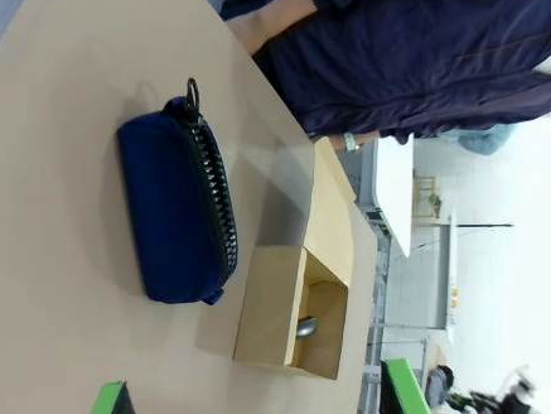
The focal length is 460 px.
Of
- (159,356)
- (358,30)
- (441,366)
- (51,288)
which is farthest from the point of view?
(441,366)

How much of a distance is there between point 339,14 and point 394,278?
12.854ft

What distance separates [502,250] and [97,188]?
14.692 feet

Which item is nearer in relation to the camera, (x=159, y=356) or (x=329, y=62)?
(x=159, y=356)

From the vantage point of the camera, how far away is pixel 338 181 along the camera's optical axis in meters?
0.865

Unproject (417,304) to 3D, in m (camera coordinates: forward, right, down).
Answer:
(4.142, 1.370, 0.910)

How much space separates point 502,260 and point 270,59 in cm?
403.2

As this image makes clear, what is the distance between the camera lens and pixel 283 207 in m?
0.813

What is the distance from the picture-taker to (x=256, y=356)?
24.95 inches

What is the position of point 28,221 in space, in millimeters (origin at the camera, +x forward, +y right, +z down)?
(362, -218, 9)

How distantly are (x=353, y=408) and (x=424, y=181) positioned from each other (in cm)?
403.2

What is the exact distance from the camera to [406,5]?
27.94 inches

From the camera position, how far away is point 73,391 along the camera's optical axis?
0.389 m

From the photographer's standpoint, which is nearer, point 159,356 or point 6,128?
point 6,128

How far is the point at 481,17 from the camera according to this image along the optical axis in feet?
2.175

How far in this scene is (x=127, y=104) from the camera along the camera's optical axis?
0.480m

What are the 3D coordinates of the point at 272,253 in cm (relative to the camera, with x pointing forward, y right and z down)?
(69.5, -0.4, 7.0)

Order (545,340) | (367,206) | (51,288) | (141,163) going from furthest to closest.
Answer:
(545,340), (367,206), (141,163), (51,288)

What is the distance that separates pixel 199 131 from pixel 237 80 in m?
0.273

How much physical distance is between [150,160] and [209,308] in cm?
24.3

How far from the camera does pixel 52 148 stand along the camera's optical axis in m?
0.389

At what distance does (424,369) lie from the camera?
7.704 ft

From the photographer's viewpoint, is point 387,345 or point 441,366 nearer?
point 441,366
